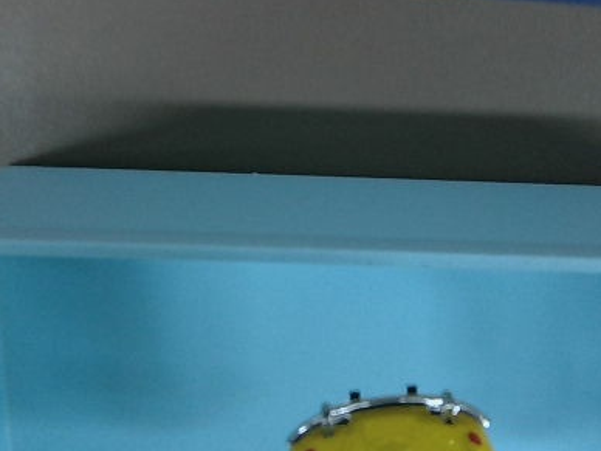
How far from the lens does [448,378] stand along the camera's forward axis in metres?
0.309

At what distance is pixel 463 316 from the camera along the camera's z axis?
300 millimetres

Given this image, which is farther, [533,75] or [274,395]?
[274,395]

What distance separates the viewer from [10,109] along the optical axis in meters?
0.278

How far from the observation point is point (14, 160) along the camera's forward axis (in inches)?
11.20

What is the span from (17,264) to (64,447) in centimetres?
8.6

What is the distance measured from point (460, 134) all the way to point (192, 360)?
5.76 inches

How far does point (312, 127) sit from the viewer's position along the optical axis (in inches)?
10.88

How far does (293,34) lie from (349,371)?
143 mm

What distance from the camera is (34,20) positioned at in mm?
267

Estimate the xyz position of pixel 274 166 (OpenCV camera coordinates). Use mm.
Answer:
(-10, -23, 282)

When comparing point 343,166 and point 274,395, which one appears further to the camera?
point 274,395

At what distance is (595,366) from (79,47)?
0.248 metres

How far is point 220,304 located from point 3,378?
0.097 m

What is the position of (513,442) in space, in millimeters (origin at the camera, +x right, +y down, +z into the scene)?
(94, 96, 318)

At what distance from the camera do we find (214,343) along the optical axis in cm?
30.6

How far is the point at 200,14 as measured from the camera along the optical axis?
0.264m

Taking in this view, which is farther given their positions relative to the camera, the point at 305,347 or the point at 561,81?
the point at 305,347

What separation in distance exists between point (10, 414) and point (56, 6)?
173 mm

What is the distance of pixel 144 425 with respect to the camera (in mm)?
319

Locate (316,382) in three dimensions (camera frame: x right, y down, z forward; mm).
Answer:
(7, 67, 311)
